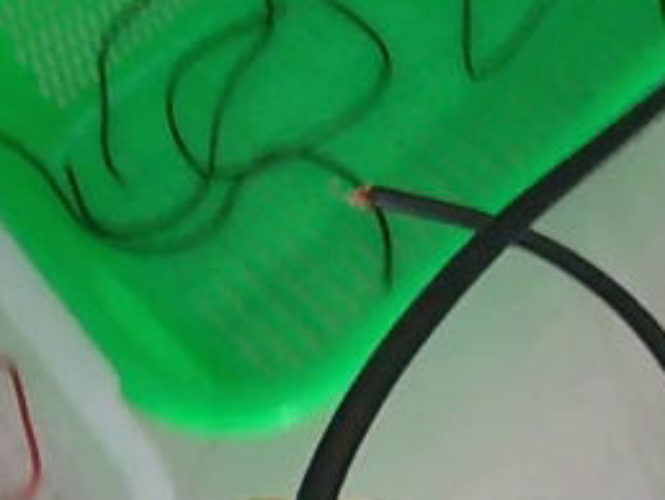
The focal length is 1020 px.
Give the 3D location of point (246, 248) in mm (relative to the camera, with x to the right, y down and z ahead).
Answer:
(-40, -1, 473)

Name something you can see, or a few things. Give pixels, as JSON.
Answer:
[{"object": "black cable", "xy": [454, 277]}]

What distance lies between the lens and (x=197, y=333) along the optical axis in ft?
1.49

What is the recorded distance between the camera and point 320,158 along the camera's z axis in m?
0.48

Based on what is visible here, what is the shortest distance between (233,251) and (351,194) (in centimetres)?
6.3

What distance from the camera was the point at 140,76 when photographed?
52.1 centimetres

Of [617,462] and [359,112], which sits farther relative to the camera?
[359,112]

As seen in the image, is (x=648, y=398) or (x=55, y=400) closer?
(x=55, y=400)

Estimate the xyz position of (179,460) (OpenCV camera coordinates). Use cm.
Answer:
(-6.6, 8.9, 43.7)

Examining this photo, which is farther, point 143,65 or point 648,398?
point 143,65

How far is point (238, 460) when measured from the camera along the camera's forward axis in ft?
1.43

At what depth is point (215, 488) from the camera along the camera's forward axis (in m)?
0.43

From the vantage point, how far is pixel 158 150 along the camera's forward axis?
0.50m

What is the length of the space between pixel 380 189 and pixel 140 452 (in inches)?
6.55

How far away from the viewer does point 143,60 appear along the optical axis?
52.1 cm

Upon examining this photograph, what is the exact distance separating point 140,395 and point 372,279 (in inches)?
5.67

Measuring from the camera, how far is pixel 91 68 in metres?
0.51

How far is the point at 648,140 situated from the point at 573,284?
8.2 cm
